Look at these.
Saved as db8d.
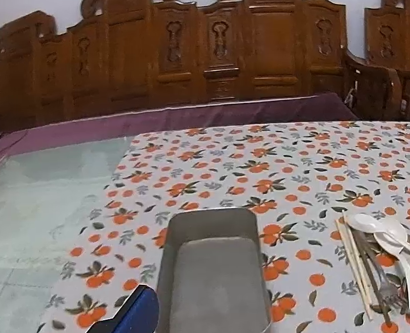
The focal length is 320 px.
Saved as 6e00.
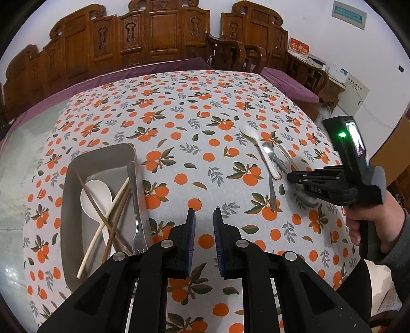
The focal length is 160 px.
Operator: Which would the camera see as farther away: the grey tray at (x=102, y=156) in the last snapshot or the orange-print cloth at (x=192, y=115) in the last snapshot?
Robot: The orange-print cloth.
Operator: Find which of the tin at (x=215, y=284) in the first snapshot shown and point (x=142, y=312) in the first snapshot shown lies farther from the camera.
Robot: The tin at (x=215, y=284) in the first snapshot shown sits farther back.
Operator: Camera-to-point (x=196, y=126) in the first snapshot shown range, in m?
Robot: I'd say 1.204 m.
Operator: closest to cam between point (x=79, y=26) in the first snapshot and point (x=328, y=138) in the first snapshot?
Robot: The nearer one is point (x=328, y=138) in the first snapshot.
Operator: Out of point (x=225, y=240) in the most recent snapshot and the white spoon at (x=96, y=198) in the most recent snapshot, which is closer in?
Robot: It's point (x=225, y=240) in the most recent snapshot.
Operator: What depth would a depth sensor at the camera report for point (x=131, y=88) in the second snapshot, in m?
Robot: The camera is 0.431 m from point (x=131, y=88) in the second snapshot.
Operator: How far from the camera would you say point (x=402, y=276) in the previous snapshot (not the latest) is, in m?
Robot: I'd estimate 0.338 m.
